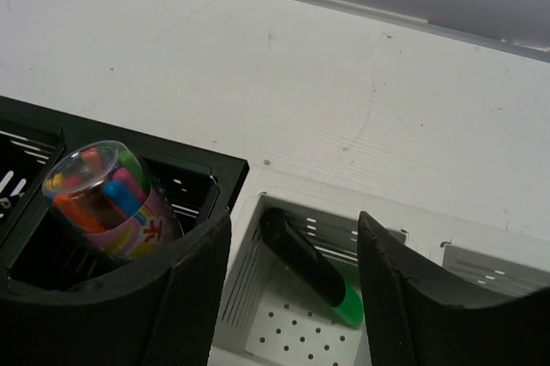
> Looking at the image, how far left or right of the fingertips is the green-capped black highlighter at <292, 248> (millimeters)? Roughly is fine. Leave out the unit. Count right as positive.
-3
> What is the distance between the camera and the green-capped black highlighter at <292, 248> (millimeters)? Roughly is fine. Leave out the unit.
205
